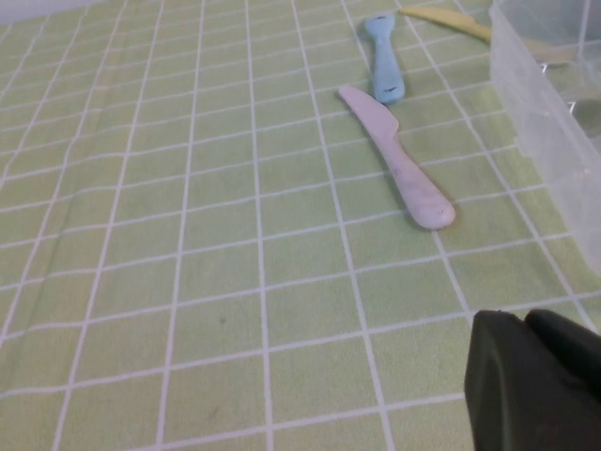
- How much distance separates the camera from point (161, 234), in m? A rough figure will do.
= 0.35
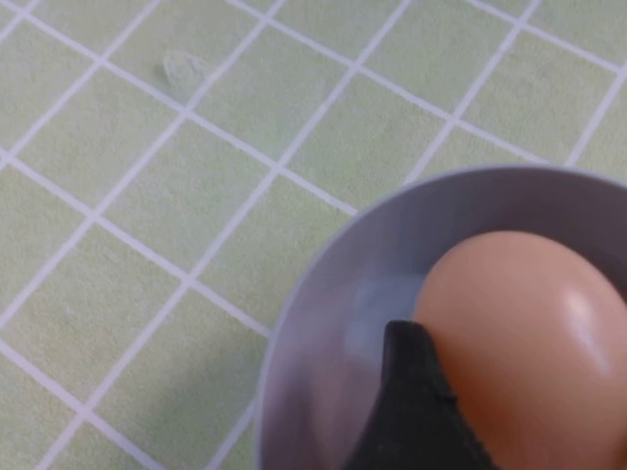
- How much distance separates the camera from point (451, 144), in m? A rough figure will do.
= 0.21
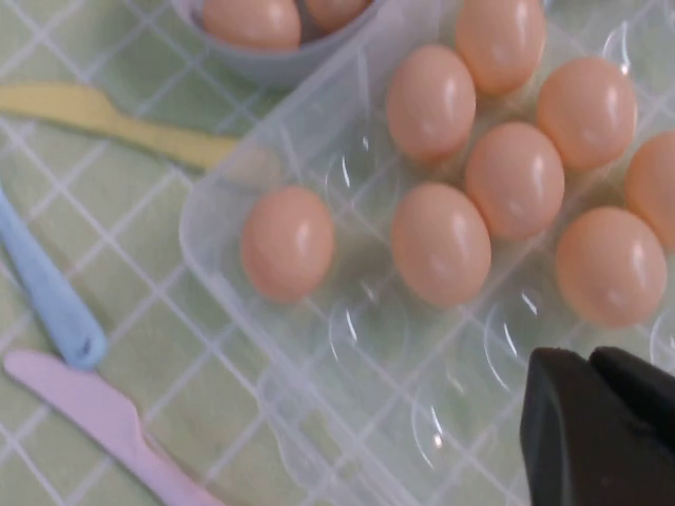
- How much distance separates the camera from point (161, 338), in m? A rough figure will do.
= 0.32
